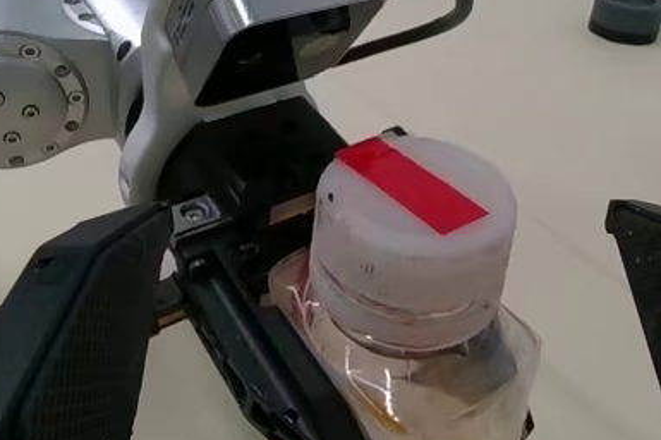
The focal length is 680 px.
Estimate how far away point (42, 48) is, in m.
0.214
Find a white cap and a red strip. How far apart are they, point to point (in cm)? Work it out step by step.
White cap: pixel (397, 282), depth ≈ 12.9 cm
Red strip: pixel (375, 158), depth ≈ 15.1 cm
Gap in the image plane ≈ 2.4 cm
Depth gap = 15.1 - 12.9 = 2.2 cm
Distance = √(gap in the image plane² + depth gap²) = √(2.4² + 2.2²) = 3.3 cm
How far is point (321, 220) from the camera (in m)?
0.142
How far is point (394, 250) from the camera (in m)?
0.127
